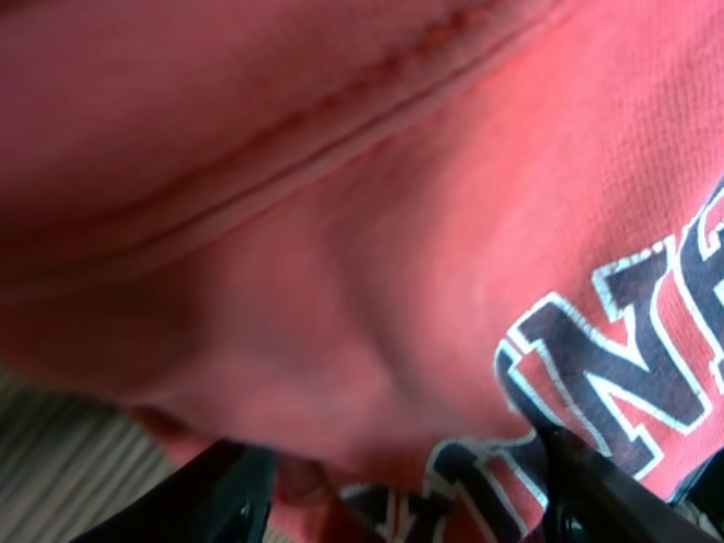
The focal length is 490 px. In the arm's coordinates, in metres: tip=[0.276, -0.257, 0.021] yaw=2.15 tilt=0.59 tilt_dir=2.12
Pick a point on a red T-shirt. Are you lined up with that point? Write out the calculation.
Red T-shirt: pixel (367, 231)
Going straight down, the gripper lands at: (404, 443)
Error right in the picture: about -0.002 m
Error up in the picture: about 0.042 m
Picture right, in the arm's axes = (cos(yaw), sin(yaw)) = (cos(2.15), sin(2.15)) = (-0.547, 0.837)
Picture up, in the arm's axes = (-sin(yaw), cos(yaw)) = (-0.837, -0.547)
Move = error right * picture right + error up * picture up = -0.002 * (-0.547, 0.837) + 0.042 * (-0.837, -0.547) = (-0.034, -0.025) m
Goal = tip + move = (0.276, -0.257) + (-0.034, -0.025) = (0.242, -0.282) m
Distance to move = sqrt((-0.034)^2 + (-0.025)^2) = 0.042 m
Lined up (within 0.02 m)? 0.042 >= 0.02, so no
